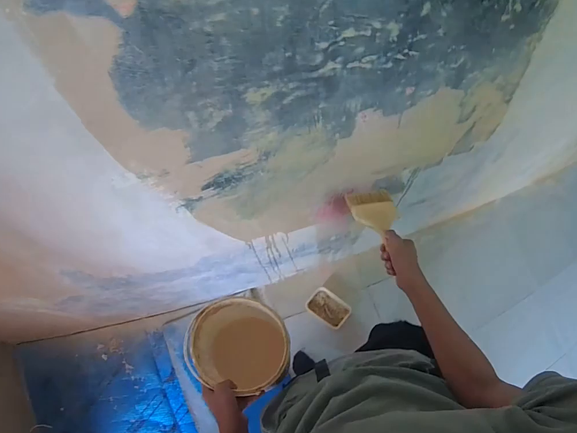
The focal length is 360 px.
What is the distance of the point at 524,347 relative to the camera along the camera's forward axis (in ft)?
4.30

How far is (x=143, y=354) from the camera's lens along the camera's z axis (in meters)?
1.41

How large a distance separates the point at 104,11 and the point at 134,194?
14.25 inches

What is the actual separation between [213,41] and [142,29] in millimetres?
82

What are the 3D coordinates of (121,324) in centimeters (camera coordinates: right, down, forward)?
(-77.2, 50.9, 145.2)

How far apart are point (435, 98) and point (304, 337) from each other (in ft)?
3.58

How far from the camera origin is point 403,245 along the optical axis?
0.59 metres

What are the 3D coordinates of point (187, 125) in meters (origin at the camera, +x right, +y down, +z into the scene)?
(-0.142, -0.123, 0.467)

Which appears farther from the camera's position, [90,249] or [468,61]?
[90,249]

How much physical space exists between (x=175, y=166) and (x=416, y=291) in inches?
17.17

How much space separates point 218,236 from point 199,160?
335 mm

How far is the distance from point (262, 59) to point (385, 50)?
17.4cm

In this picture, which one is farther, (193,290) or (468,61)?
(193,290)

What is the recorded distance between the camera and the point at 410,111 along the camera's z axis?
0.60 m

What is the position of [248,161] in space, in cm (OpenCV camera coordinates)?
(-6.8, -9.3, 59.8)

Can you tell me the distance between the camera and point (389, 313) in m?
1.38

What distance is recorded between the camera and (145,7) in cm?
28.1

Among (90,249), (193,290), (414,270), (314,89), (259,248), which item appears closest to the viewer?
(314,89)

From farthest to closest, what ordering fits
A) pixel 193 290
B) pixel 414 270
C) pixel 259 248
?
1. pixel 193 290
2. pixel 259 248
3. pixel 414 270

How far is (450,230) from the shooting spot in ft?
5.23

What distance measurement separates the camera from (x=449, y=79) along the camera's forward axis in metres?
0.54

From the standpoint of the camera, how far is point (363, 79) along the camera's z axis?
1.588 ft
